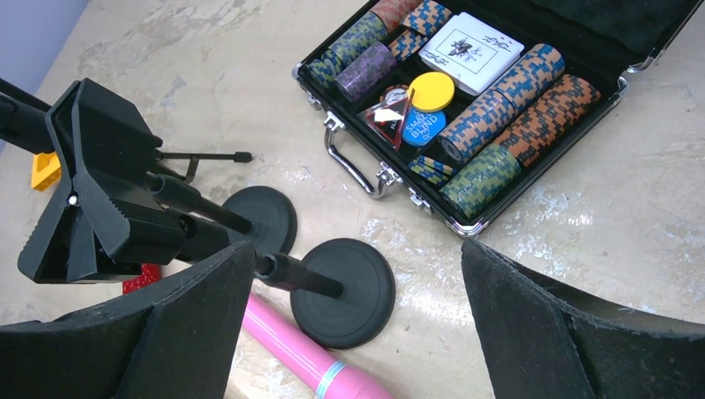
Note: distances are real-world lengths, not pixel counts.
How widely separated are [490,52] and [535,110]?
9.4 centimetres

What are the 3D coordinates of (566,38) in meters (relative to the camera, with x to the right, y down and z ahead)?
(0.204, -0.163, 0.352)

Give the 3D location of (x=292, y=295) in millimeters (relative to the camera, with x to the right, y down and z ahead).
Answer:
(-70, 95, 377)

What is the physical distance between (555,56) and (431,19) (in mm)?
143

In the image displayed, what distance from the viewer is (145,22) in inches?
25.77

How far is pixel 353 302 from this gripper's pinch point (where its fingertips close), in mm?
213

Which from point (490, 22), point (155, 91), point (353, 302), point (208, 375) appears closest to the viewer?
point (208, 375)

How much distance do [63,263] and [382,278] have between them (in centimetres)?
26.2

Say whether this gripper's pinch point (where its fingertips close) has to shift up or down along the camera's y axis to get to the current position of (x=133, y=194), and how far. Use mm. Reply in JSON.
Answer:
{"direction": "up", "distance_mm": 30}

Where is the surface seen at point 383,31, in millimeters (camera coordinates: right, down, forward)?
(29, -207, 430)

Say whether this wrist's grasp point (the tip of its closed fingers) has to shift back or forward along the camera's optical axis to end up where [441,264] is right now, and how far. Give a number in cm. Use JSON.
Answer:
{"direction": "forward", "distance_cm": 20.4}

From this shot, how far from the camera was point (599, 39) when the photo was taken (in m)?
0.336

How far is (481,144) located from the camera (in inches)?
13.65

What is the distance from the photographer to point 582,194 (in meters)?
0.336

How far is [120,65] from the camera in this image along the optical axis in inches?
24.82

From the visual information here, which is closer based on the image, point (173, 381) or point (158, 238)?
point (173, 381)

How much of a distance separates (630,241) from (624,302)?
0.177ft

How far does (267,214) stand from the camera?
41.3 centimetres

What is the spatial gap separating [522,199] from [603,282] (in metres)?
0.098

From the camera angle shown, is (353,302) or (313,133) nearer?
(353,302)

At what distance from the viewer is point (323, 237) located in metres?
0.401

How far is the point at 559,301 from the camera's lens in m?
0.087

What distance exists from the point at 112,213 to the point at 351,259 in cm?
26.3

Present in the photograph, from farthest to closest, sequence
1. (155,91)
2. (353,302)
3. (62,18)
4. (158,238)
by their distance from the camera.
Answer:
(62,18)
(155,91)
(353,302)
(158,238)

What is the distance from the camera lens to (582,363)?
0.075 metres

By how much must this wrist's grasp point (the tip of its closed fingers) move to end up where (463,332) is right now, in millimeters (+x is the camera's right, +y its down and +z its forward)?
(96, 90, 178)

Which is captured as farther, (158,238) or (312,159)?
(312,159)
